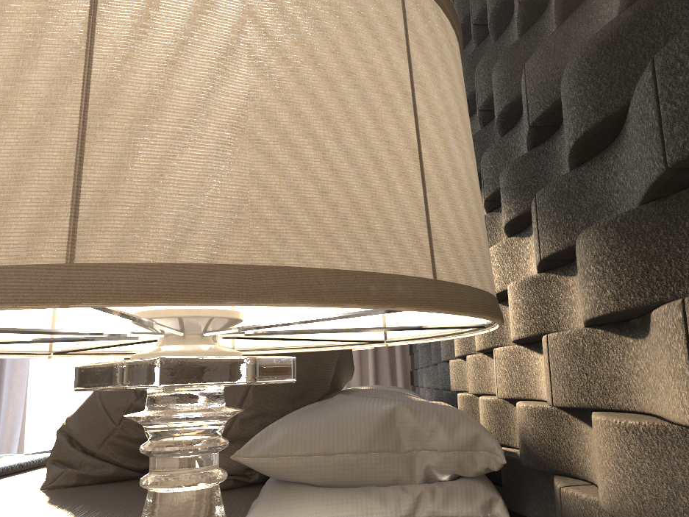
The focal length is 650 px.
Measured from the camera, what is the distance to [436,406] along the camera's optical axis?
1222mm

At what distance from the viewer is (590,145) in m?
0.71

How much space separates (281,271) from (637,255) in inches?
16.8

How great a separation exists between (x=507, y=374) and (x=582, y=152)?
56cm

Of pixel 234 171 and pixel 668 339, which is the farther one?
pixel 668 339

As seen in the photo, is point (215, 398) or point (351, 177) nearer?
point (351, 177)

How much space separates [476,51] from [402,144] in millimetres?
1228

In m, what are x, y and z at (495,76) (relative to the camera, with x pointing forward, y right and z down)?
(1.14, 0.27, -0.33)

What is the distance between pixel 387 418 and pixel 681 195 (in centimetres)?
76

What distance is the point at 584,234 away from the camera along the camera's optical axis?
2.23 ft

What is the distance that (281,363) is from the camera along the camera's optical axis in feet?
1.58

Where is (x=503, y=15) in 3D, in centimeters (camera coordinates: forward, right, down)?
(117, 29, -45)

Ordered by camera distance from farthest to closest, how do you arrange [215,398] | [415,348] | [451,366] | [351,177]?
1. [415,348]
2. [451,366]
3. [215,398]
4. [351,177]

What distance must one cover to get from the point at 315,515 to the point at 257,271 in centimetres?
91

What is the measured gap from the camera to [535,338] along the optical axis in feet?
3.27

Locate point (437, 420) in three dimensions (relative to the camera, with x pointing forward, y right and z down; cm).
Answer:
(116, 17, 29)

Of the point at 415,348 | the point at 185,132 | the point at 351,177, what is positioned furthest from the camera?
the point at 415,348

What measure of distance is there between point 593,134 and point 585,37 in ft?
0.53

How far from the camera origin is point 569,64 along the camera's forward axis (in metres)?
0.71

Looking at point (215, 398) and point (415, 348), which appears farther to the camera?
point (415, 348)

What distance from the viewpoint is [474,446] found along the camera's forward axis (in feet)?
3.69

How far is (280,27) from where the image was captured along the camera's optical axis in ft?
1.06

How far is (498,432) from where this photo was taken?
4.37ft
